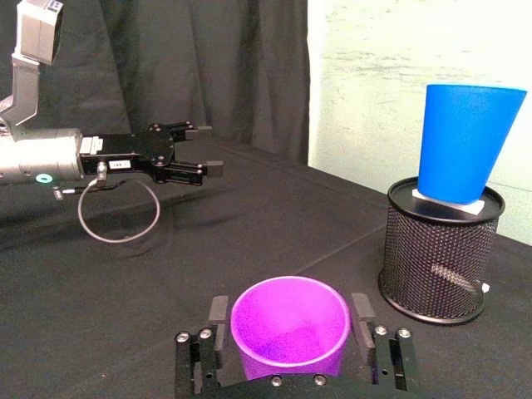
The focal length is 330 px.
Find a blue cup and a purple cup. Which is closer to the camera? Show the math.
Blue cup: pixel (468, 122), depth ≈ 21.5 cm
Purple cup: pixel (291, 322), depth ≈ 17.5 cm
Compare the depths: 17.5 < 21.5
Answer: purple cup
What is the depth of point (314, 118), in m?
0.983
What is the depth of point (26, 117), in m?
0.303
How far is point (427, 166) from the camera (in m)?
0.244
